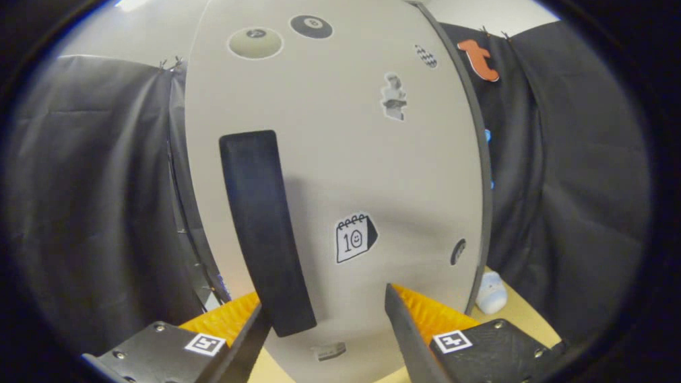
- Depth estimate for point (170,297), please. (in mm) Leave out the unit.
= 645
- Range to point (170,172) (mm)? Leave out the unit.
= 762
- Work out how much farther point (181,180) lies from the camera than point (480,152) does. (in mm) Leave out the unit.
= 487
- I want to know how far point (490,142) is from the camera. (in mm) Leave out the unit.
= 796
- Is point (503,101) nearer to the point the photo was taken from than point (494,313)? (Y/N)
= N
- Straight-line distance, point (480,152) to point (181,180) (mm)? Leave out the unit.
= 1025
